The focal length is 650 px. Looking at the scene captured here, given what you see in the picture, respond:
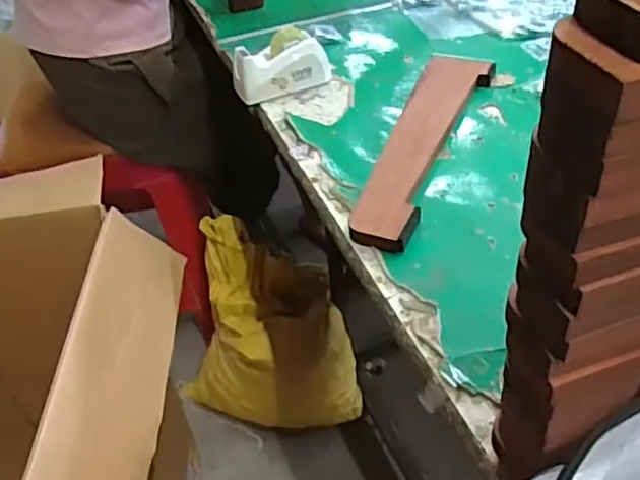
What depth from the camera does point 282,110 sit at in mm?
771

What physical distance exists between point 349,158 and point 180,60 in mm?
497

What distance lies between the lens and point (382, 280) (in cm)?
55.4

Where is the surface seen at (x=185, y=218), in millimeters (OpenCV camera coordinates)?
(-263, -43, 1268)

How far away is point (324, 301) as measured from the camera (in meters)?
1.16

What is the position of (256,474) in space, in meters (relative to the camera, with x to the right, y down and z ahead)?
(-0.115, 0.423, 1.170)

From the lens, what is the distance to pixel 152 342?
2.404 feet

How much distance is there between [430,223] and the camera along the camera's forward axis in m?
0.61

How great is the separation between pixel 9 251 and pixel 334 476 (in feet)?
2.20

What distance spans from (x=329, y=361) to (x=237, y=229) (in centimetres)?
28.3

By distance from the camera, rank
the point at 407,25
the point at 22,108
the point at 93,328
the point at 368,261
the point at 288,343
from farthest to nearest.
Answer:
the point at 22,108 > the point at 288,343 > the point at 407,25 > the point at 93,328 > the point at 368,261

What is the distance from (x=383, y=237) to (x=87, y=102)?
727 mm

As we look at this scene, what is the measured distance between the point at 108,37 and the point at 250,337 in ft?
1.76

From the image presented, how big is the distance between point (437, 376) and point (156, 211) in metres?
0.86

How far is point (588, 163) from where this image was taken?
0.23 m

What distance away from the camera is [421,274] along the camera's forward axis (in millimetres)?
563

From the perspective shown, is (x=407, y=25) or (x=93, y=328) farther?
(x=407, y=25)

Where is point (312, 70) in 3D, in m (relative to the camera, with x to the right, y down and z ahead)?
(-0.009, -0.211, 0.808)

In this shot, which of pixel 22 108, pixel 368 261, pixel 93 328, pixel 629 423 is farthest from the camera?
pixel 22 108

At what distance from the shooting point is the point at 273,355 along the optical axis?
42.49 inches

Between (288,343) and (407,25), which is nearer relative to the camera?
(407,25)

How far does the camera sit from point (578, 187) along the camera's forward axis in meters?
0.24

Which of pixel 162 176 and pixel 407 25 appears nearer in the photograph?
pixel 407 25
